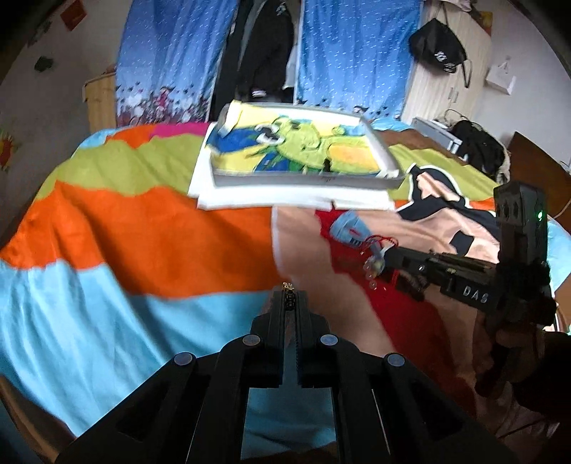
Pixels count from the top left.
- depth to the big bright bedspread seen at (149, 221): 10.8 inches
